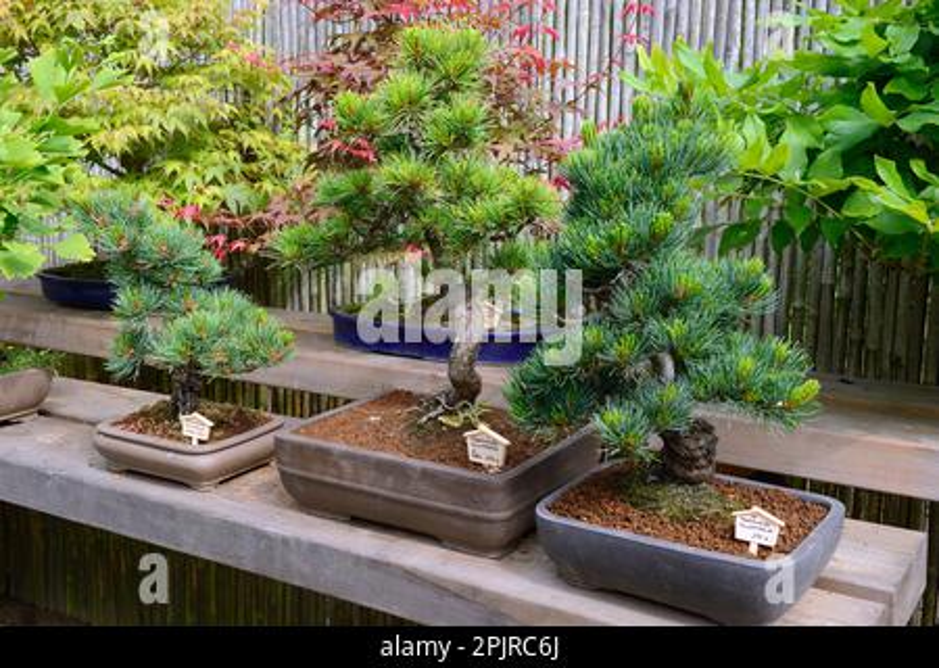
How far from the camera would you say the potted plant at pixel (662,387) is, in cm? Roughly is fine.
Roughly 175 cm
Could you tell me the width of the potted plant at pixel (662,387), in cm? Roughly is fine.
Roughly 36 cm
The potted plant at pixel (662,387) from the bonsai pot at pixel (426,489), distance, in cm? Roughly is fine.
Roughly 36 cm
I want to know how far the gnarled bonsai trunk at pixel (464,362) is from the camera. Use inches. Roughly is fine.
Roughly 82 in
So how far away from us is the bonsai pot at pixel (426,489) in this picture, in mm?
Roughly 1934 mm
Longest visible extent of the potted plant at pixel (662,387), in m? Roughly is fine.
Roughly 0.61 m
